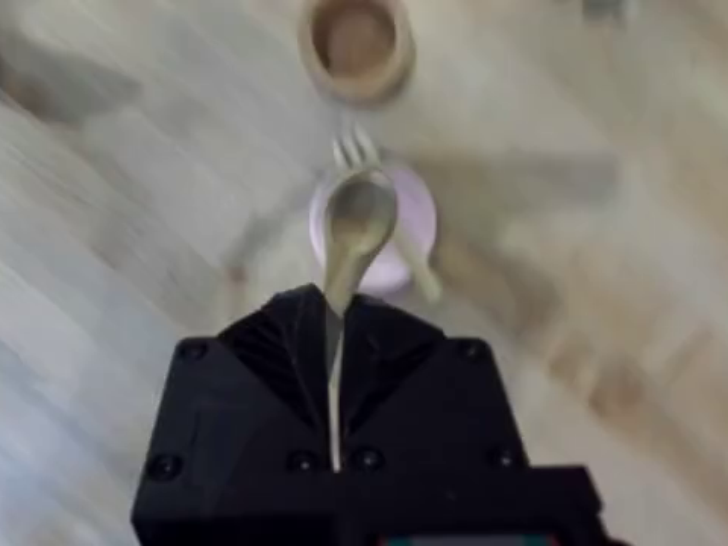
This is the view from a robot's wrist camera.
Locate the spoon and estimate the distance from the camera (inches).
(355, 228), 7.9 inches

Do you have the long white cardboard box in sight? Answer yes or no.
no

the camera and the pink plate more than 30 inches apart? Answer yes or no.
no

